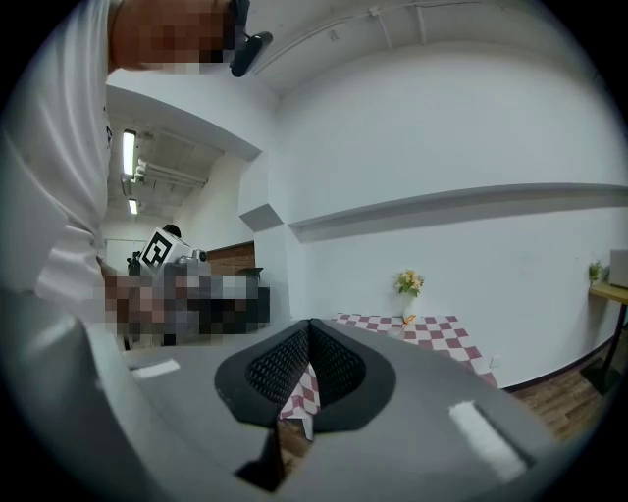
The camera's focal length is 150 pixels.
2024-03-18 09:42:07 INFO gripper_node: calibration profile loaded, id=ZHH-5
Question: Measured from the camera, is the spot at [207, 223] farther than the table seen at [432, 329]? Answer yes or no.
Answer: yes

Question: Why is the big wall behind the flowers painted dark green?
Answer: It isn't green; the wall is white.

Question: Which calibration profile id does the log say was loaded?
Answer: ZHH-5

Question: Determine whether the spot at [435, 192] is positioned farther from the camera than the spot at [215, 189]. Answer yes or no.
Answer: no

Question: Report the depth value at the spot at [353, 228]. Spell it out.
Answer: one thousand forty millimetres

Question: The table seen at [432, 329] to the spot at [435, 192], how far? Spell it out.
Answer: seven hundred thirty-seven millimetres

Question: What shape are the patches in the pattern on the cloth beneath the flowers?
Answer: Squares, in a checkered pattern

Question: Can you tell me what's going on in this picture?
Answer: A fisheye view from a gripper shows a white-walled room with flowers by a checkered cloth, a person in a white top close by on the left, and a black-and-white marker behind them.

